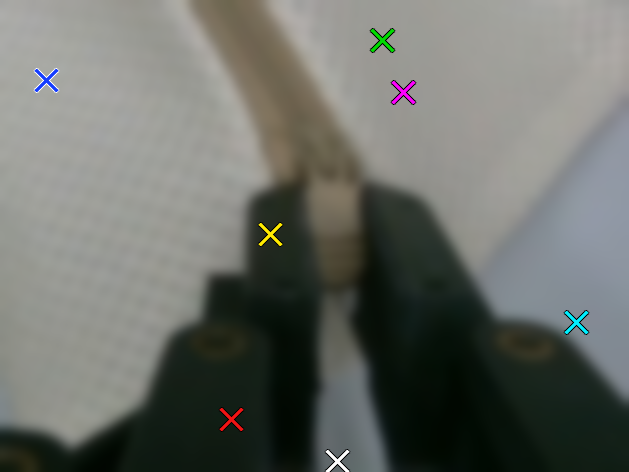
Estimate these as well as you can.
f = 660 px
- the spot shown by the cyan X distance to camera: 0.149 meters
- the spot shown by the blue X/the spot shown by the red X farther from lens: the spot shown by the blue X
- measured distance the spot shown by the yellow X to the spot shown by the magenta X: 0.046 meters
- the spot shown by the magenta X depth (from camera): 0.117 meters
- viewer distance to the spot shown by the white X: 0.144 meters
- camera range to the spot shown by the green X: 0.117 meters
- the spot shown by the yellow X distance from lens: 0.086 meters
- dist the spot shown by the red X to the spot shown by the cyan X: 0.110 meters
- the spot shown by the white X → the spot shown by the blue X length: 0.097 meters
